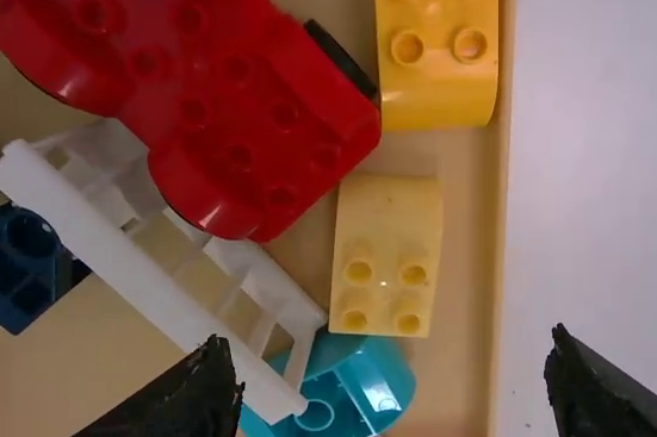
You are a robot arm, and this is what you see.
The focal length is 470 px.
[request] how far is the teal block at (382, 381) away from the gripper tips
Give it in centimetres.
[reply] Approximately 6.3 cm
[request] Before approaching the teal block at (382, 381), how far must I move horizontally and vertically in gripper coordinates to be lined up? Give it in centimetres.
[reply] Left by 0.1 cm / down by 4.9 cm
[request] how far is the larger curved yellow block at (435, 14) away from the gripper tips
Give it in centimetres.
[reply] Approximately 8.4 cm
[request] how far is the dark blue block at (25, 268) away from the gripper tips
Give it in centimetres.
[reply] Approximately 10.2 cm
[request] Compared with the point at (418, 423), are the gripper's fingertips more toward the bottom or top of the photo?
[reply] Top
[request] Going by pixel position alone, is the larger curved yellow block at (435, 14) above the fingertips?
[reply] Yes
